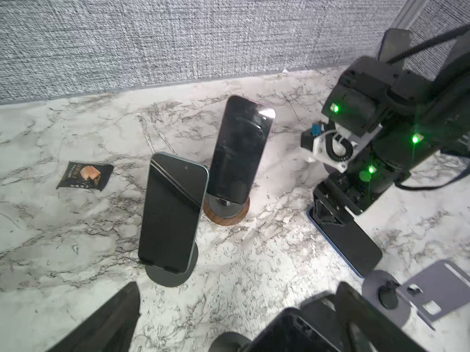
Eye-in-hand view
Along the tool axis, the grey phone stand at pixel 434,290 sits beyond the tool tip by 12 centimeters.
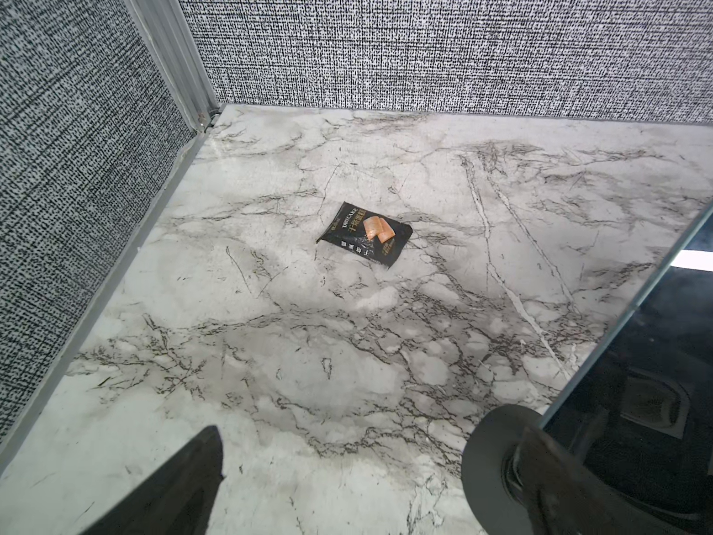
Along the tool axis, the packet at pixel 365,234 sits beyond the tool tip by 20 centimeters.
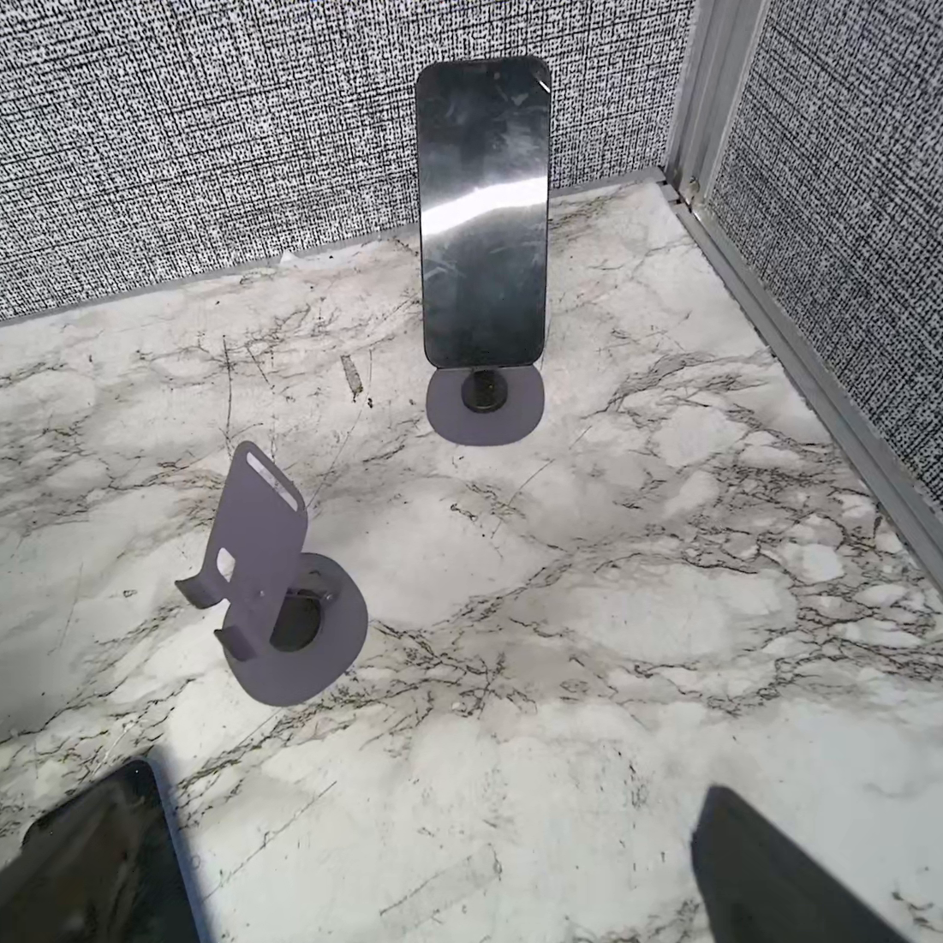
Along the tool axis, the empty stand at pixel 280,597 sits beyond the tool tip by 16 centimeters.
